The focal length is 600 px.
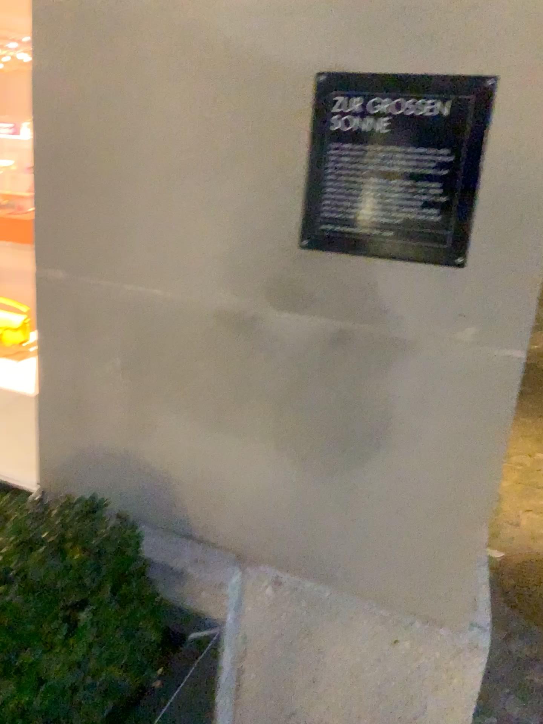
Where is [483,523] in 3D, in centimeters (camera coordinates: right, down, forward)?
(37, 29, 104)

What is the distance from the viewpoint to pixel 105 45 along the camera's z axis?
3.63ft

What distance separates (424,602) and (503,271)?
62 cm

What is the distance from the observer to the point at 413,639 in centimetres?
112

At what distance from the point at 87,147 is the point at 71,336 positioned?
0.39m

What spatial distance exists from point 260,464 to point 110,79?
0.78m

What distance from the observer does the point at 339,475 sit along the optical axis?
1.12m

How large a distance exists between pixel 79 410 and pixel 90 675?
55 centimetres

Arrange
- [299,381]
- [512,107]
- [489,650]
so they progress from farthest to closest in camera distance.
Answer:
[489,650] → [299,381] → [512,107]

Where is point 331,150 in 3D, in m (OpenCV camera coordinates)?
(0.10, -0.34, 1.00)

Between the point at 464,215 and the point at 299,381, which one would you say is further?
the point at 299,381

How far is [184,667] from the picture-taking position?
1067 mm

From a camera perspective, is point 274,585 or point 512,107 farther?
point 274,585

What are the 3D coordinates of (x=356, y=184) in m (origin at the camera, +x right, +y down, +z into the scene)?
(0.14, -0.28, 0.99)

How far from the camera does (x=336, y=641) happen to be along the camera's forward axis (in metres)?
1.17

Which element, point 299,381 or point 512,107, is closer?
point 512,107

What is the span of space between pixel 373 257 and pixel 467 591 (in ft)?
2.05

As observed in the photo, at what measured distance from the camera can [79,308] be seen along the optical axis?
49.4 inches

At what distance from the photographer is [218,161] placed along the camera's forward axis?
3.53 feet

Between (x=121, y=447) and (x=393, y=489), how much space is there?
1.91ft

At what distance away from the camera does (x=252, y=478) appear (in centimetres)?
120

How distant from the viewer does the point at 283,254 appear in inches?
42.3

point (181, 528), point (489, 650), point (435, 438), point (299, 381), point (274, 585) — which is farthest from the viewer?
point (489, 650)
